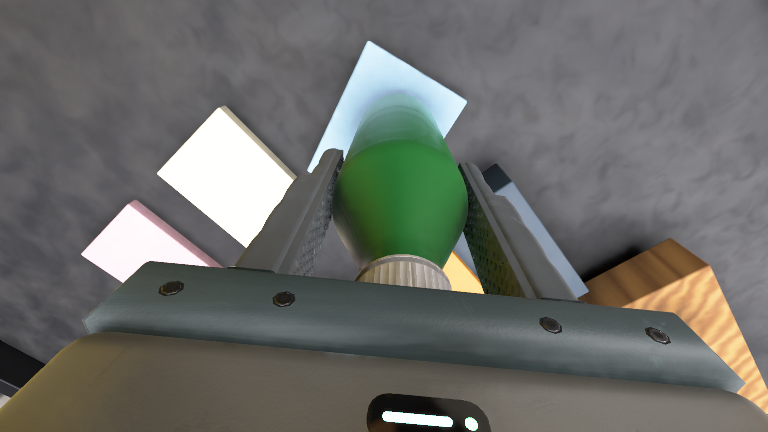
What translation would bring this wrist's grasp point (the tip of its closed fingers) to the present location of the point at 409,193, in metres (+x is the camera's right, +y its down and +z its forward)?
(0.001, 0.017, -0.073)

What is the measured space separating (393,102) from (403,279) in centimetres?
18.5

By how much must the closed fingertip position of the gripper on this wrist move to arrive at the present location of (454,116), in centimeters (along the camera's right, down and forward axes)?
(5.4, -6.4, 9.5)

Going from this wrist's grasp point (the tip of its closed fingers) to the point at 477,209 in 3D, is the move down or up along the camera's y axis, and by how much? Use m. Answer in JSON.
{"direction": "down", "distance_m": 0.023}

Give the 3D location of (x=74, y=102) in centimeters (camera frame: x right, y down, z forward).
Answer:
(-28.9, -10.6, 31.3)

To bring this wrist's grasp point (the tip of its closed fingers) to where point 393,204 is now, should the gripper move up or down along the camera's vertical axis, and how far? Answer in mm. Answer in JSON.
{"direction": "down", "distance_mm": 21}

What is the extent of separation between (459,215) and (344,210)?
0.167 feet

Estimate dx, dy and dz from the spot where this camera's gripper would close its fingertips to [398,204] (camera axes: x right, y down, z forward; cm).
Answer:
(-0.4, 2.1, -7.7)

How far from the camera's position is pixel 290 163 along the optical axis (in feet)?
1.11

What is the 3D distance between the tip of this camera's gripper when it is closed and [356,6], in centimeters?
16.4

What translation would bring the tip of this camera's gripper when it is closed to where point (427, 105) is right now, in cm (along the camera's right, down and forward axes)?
(2.9, -7.2, 9.1)

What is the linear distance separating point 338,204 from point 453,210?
5.2 centimetres

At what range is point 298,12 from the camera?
27.7 cm

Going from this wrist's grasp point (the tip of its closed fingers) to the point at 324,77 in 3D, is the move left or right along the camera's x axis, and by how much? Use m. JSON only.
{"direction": "left", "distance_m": 0.063}

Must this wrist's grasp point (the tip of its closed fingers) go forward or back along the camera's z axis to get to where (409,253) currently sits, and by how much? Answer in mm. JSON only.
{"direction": "back", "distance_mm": 95}

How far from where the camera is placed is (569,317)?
7.6 centimetres

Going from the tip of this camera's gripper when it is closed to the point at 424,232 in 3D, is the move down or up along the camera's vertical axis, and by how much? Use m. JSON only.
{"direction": "down", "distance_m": 0.032}

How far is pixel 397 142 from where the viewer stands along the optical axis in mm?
155

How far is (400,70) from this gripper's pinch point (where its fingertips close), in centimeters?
12.5

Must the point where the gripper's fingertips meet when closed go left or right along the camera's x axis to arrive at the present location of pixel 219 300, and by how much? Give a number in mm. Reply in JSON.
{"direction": "left", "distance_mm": 44}
